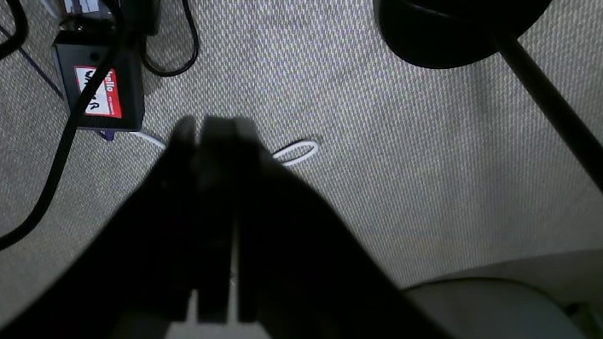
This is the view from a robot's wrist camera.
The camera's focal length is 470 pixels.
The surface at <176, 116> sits 0.716 m from the camera.
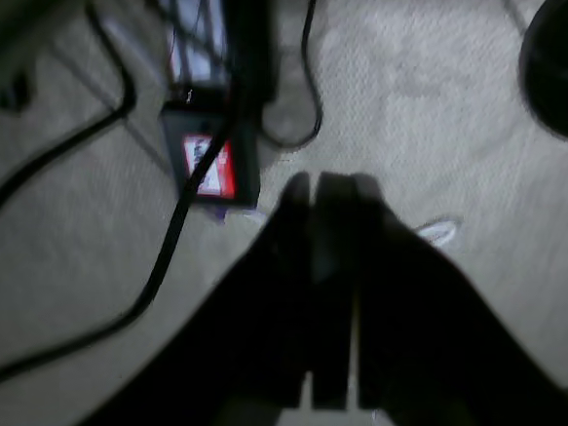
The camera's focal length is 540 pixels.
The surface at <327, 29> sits 0.592 m from the camera.
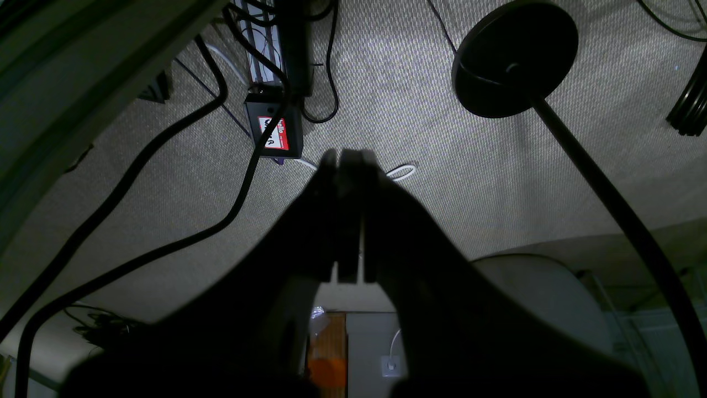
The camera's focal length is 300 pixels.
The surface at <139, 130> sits 0.683 m from the camera.
